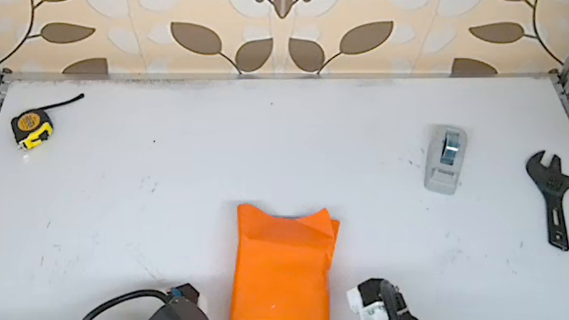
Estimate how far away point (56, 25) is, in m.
1.160
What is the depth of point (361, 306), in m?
0.758
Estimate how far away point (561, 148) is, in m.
1.122
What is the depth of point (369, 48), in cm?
121.3
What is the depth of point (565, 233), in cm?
99.3
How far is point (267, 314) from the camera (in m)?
0.848
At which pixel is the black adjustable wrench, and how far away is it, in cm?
(551, 177), 105.8 cm
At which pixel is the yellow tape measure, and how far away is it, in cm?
(30, 128), 110.3 cm
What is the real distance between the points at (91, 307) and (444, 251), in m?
0.561
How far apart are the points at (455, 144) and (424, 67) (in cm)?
24.9
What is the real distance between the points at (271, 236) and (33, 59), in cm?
64.8
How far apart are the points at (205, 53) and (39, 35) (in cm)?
32.8
